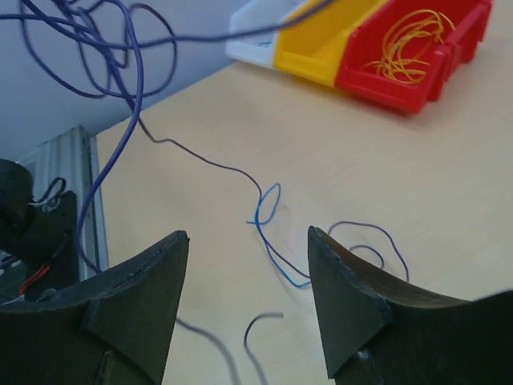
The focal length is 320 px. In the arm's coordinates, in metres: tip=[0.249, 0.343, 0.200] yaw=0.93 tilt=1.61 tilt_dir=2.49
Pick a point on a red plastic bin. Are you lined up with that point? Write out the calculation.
Red plastic bin: pixel (469, 15)
Going straight down, the gripper lands at: (304, 347)
Gap right in the image ≈ 0.243 m
Gap up in the image ≈ 0.312 m
Image right, in the arm's axes = (cos(yaw), sin(yaw)) = (cos(0.93), sin(0.93)) = (0.598, 0.802)
Image up, in the arm's axes = (-sin(yaw), cos(yaw)) = (-0.802, 0.598)
Move = gap right × image right + gap up × image up = 0.243 × (0.598, 0.802) + 0.312 × (-0.802, 0.598) = (-0.105, 0.381) m
Goal = tip + move = (0.249, 0.343) + (-0.105, 0.381) = (0.144, 0.724) m
Length of the move = √((-0.105)² + 0.381²) = 0.395 m
Lined up (within 0.02 m)? 0.395 ≥ 0.02, so no
